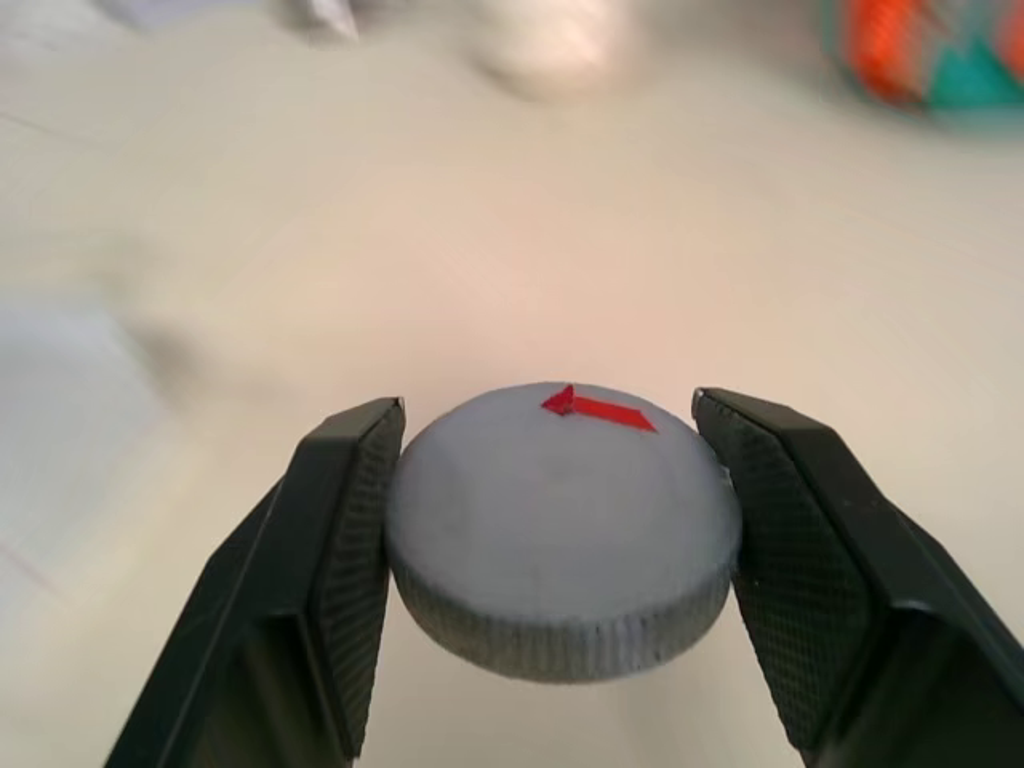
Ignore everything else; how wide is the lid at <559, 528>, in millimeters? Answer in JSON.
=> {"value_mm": 44}
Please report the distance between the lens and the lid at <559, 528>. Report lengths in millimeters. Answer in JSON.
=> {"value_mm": 75}
